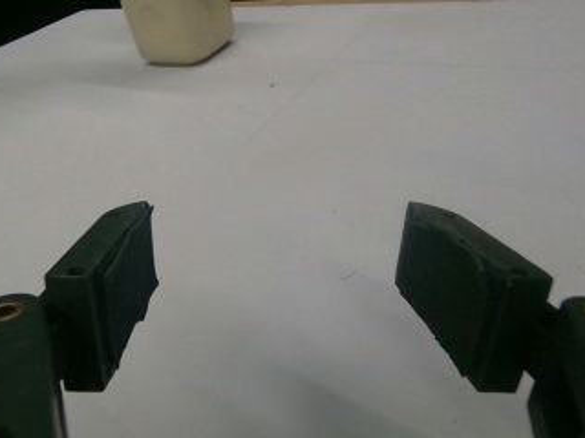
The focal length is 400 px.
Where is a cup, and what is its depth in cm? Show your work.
Pixel: (176, 28)
Edge pixels: (132, 32), (233, 32)
Size in the image = 233 - 132 = 101 px
Real size: about 9.5 cm
Distance = focal length * real size / size in the image = 400 * 9.5 / 101 = 37.6 cm
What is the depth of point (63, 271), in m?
0.066
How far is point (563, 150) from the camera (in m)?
0.191
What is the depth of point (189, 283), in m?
0.171
